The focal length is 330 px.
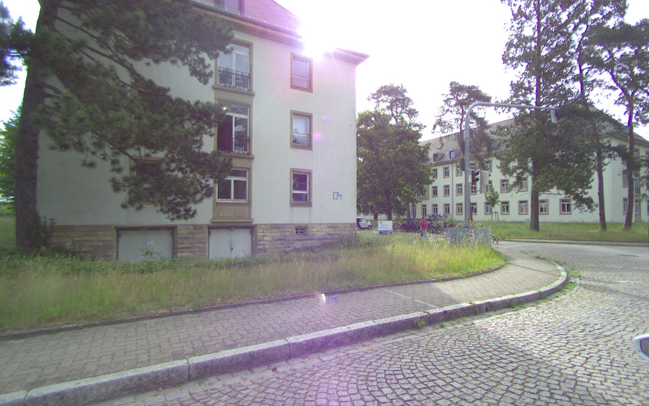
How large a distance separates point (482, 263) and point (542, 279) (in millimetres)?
1814

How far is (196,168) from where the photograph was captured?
1193 centimetres

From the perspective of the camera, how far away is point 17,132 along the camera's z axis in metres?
11.1

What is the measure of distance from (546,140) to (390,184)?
1390 centimetres

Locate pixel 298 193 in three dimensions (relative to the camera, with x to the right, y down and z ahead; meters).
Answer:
(-1.84, -0.64, 24.06)

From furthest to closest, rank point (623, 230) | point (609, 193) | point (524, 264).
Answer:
point (609, 193) > point (623, 230) > point (524, 264)

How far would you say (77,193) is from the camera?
49.5 ft

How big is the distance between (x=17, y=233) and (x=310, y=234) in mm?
13489

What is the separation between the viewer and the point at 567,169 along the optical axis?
22409 mm

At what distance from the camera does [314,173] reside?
21.2m

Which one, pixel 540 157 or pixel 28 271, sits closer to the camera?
pixel 28 271

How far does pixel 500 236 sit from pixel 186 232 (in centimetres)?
2023

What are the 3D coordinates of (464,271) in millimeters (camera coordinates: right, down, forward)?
(3495, 1633, 8255)

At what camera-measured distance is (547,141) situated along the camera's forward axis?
80.7 feet

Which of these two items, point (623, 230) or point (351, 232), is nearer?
point (351, 232)

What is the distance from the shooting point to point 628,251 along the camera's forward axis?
13.7 metres

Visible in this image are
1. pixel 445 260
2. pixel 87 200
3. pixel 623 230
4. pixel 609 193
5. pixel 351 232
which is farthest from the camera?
pixel 609 193

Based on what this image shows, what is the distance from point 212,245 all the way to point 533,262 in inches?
588

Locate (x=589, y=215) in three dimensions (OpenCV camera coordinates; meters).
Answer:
(35.65, 1.58, 44.58)

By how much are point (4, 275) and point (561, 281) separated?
1186cm

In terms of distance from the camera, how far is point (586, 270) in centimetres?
991

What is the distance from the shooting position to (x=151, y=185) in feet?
32.8

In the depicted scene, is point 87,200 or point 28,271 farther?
point 87,200
